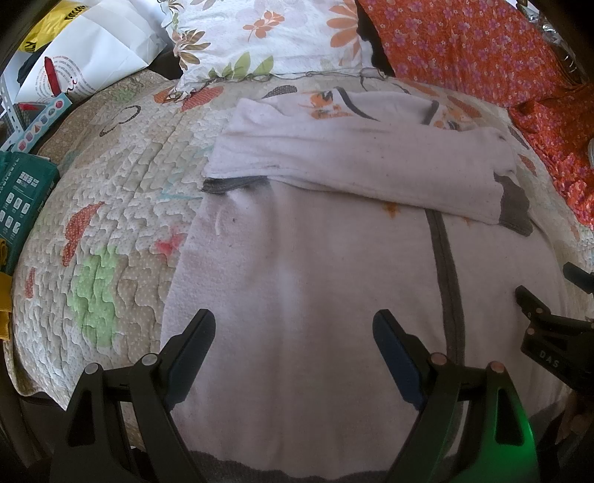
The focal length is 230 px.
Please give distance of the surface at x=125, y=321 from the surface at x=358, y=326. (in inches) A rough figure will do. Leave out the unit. 7
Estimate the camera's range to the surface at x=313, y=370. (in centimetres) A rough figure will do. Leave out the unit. 12
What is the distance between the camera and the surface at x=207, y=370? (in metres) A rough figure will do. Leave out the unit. 0.12
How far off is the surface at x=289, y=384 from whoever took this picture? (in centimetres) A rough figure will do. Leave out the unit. 12
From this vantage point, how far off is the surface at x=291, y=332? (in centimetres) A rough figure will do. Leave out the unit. 14
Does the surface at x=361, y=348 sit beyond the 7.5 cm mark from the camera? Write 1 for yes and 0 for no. 1
